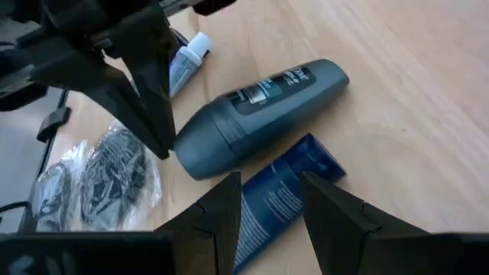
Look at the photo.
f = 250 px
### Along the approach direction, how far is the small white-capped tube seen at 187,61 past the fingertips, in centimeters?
14.1

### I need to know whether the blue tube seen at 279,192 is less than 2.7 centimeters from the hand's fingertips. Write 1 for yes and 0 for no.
1

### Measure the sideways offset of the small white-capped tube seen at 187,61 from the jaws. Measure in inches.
2.6 left

